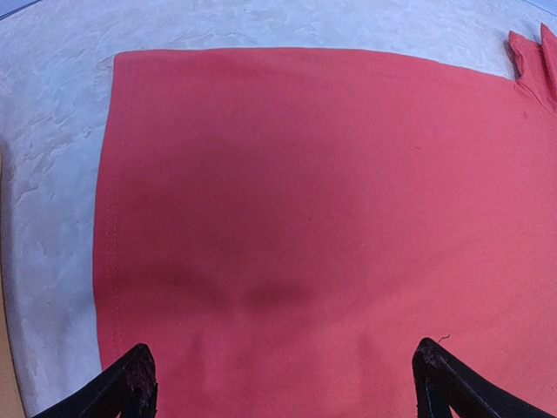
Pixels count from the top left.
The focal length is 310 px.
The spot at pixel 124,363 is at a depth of 8 centimetres.
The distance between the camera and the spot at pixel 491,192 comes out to 21 centimetres.
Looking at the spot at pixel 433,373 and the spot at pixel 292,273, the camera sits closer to the spot at pixel 433,373.
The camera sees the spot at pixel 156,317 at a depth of 17 centimetres.
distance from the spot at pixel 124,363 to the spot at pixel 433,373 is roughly 9 centimetres
